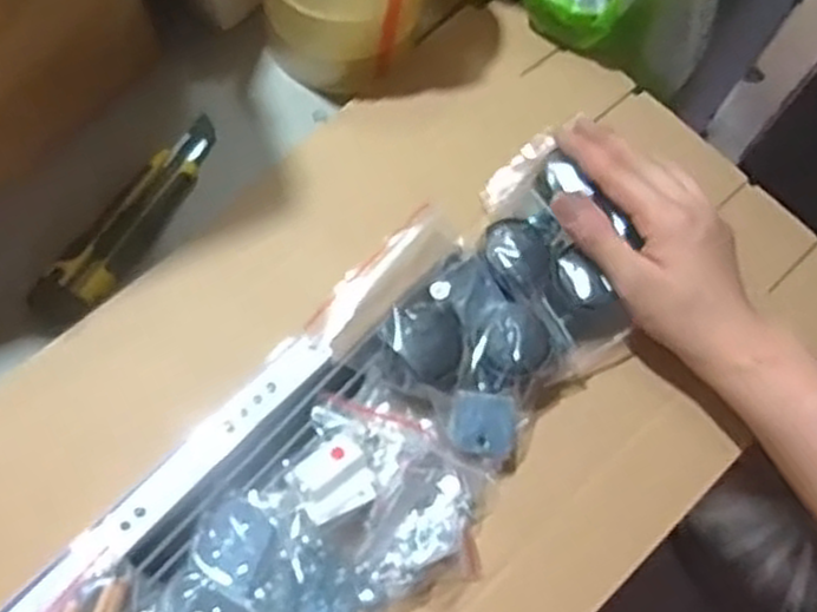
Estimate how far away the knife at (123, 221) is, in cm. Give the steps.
Edge pixels: (215, 136), (41, 323)
Real size across the view ≈ 16.9 cm
Size in the image = sqrt((215 - 41)^2 + (323 - 136)^2) = 255 px
Focal length ≈ 880 px
Depth = focal length * real size / size in the image = 880 * 16.9 / 255 = 58.3 cm
